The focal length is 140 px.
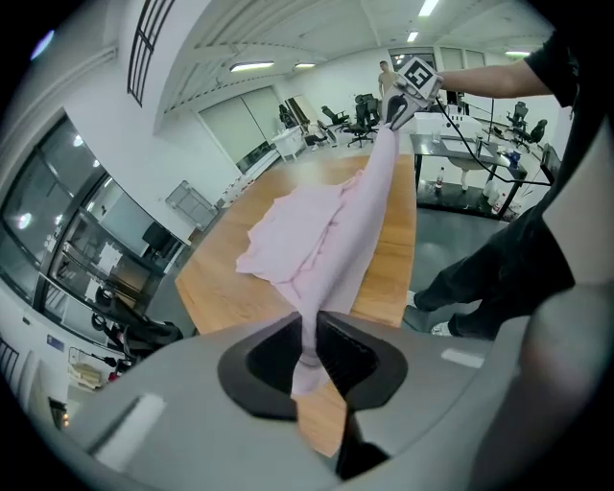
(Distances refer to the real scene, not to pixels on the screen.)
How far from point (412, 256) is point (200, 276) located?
2.560ft

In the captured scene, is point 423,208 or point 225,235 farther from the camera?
point 423,208

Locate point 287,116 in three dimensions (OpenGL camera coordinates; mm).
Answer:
(-646, 4661, -4308)

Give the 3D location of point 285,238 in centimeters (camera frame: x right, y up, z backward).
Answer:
(-6.5, 1.5, -47.5)

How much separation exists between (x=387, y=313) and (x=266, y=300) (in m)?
0.297

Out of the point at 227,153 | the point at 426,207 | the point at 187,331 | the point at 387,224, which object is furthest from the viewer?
the point at 227,153

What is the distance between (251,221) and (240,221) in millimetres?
99

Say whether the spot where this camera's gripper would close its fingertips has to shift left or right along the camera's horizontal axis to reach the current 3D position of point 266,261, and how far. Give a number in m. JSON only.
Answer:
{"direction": "left", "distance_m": 0.131}

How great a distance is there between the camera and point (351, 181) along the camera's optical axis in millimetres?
511

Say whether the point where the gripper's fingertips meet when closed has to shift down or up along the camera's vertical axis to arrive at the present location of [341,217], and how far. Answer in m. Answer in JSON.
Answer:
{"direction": "up", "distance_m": 0.132}

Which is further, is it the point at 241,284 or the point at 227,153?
the point at 227,153

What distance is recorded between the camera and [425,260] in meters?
0.924

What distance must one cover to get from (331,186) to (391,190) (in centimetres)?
22.3

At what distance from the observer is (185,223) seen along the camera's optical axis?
2725mm

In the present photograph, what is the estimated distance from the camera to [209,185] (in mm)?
3027

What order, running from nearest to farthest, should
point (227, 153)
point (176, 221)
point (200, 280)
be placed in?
point (200, 280) → point (176, 221) → point (227, 153)

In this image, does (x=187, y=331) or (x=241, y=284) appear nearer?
(x=241, y=284)

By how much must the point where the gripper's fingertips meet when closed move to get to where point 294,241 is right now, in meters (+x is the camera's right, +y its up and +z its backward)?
(-0.042, 0.058, -0.343)

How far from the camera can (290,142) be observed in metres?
3.754

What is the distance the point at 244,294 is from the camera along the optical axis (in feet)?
1.362

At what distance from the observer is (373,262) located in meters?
0.318

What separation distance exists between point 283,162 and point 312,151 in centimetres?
96.4

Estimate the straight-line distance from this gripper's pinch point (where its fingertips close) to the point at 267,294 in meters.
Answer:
0.310

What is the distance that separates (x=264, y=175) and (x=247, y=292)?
907 mm

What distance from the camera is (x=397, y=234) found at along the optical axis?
0.332 meters

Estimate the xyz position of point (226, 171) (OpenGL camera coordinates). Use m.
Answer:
(-2.058, 1.894, -3.325)

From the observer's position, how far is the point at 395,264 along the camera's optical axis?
11.54 inches
